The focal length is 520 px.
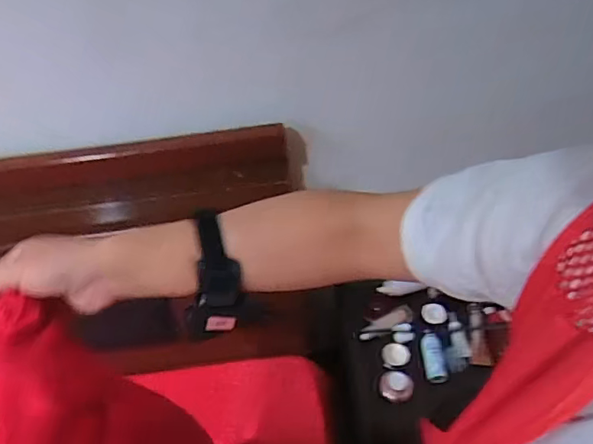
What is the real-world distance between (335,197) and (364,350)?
738mm

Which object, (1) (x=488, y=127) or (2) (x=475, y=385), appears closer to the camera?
(1) (x=488, y=127)

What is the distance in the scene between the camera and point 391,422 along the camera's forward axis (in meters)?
1.05

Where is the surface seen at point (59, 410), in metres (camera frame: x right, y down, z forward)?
(-0.156, 0.124, 0.342)

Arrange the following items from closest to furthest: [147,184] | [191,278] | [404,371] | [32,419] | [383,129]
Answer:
[32,419] → [191,278] → [383,129] → [147,184] → [404,371]

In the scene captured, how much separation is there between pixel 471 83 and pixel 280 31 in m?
0.31

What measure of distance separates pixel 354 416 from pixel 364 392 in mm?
54

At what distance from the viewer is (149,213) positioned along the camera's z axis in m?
0.96

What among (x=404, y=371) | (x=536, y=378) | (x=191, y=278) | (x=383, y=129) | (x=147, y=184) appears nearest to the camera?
(x=536, y=378)

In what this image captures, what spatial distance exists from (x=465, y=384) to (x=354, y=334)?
24.5cm

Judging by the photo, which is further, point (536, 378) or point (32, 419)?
point (32, 419)

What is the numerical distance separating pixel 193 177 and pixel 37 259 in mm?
518

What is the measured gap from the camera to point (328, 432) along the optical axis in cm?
102.0

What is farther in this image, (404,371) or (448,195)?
(404,371)

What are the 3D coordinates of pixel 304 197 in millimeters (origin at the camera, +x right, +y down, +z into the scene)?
(7, -21, 445)

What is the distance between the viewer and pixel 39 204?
90.8cm

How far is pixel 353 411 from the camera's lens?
105.5cm

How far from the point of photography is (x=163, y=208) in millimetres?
970

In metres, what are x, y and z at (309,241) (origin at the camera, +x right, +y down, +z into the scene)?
(0.011, 0.016, 0.428)

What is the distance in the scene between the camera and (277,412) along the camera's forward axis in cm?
101.8

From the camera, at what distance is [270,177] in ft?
3.15

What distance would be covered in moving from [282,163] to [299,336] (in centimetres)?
38.7

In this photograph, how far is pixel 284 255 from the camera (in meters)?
0.43
